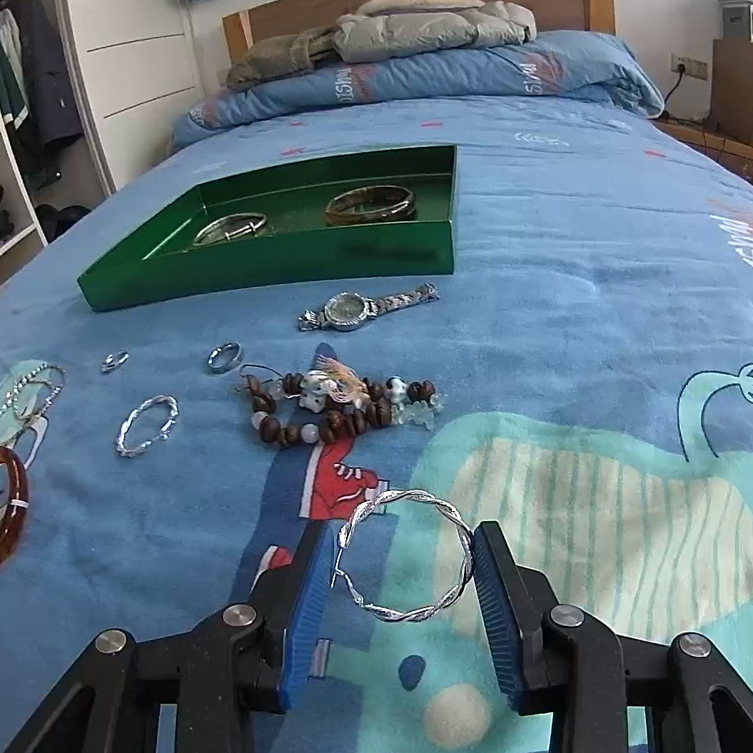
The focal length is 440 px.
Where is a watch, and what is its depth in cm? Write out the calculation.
Position in the image: (347, 308)
Endpoints: (299, 316), (415, 304)
Span in the image = sqrt((415 - 299)**2 + (316 - 304)**2) = 117 px
Actual span ~ 6.2 cm
Distance from the camera = focal length * actual span / span in the image = 440 * 6.2 / 117 = 23.3 cm
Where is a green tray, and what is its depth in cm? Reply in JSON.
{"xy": [156, 263], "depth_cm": 25.9}
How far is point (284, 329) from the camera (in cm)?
22.9
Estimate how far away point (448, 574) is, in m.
0.136
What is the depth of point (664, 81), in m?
1.142
